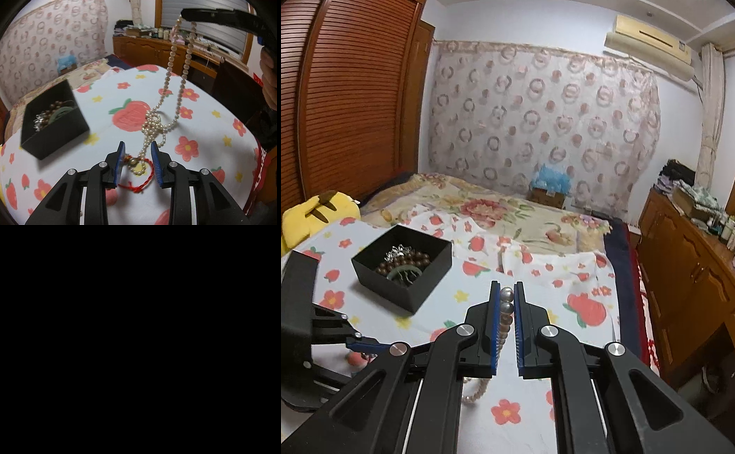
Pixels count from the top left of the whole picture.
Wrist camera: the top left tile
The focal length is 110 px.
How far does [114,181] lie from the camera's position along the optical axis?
0.217ft

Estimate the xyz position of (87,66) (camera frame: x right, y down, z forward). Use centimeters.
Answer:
(-59.9, -60.7, 105.0)

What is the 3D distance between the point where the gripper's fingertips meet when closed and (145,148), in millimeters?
31

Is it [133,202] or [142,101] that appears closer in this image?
[133,202]

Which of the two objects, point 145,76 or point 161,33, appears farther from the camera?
point 161,33

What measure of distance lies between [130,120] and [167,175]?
0.449 ft

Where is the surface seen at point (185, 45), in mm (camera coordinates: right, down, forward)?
(631, -956, 1069)

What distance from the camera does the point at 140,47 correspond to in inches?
53.24

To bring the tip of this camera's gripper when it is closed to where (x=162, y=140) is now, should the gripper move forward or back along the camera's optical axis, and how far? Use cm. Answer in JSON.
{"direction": "forward", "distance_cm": 3.6}

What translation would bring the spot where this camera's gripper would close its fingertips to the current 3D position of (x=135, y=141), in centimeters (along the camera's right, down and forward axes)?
(-0.4, 0.3, 3.4)

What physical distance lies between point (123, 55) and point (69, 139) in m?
2.04

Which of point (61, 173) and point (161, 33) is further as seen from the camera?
point (161, 33)

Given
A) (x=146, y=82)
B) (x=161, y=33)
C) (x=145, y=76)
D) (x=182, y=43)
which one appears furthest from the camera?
(x=161, y=33)

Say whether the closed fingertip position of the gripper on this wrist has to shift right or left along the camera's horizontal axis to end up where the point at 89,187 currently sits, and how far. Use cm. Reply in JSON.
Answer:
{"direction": "left", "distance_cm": 3.1}

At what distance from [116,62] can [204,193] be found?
1.25 meters

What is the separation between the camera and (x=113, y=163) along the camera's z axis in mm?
83

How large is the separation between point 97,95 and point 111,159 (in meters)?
0.19

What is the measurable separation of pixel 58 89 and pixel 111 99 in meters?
0.13

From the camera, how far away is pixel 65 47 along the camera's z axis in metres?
1.20

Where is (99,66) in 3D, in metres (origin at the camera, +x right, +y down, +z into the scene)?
(-0.448, -0.590, 1.055)

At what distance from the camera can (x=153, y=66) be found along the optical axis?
0.36m

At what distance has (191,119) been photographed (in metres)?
0.20

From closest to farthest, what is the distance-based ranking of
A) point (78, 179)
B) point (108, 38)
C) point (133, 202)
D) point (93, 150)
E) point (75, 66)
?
point (78, 179), point (133, 202), point (93, 150), point (75, 66), point (108, 38)

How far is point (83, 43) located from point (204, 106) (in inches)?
81.23

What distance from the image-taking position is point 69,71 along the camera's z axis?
4.412ft

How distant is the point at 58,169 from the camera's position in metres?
0.12

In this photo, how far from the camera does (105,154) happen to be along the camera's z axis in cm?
14.8
